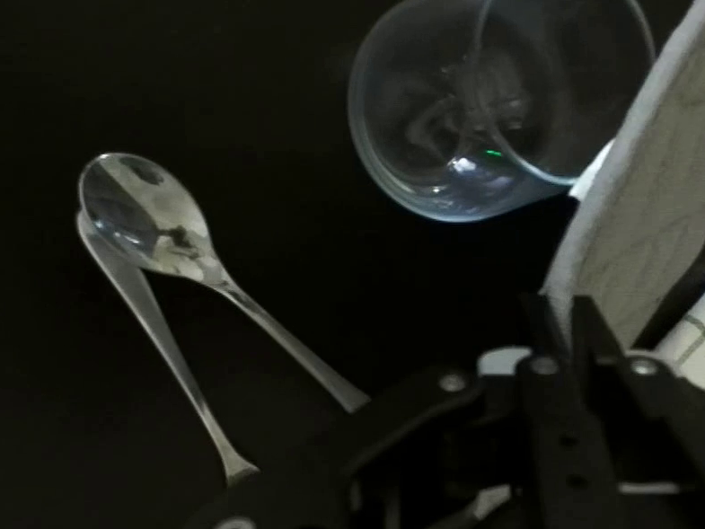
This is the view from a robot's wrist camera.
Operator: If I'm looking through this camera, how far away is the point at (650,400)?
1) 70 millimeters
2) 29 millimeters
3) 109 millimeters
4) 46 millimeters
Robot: 3) 109 millimeters
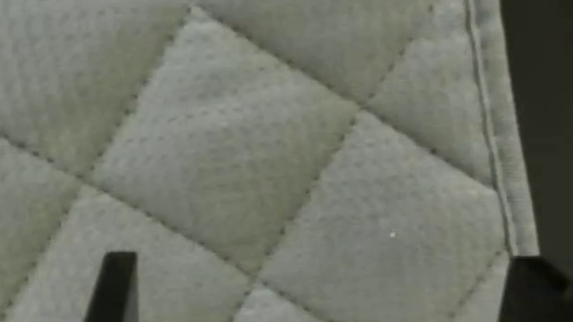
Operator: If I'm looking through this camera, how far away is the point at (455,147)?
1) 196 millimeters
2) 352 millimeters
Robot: 1) 196 millimeters
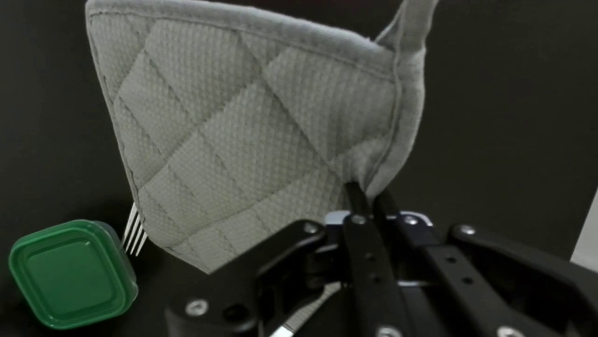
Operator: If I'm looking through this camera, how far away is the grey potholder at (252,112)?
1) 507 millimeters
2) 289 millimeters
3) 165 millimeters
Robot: 3) 165 millimeters
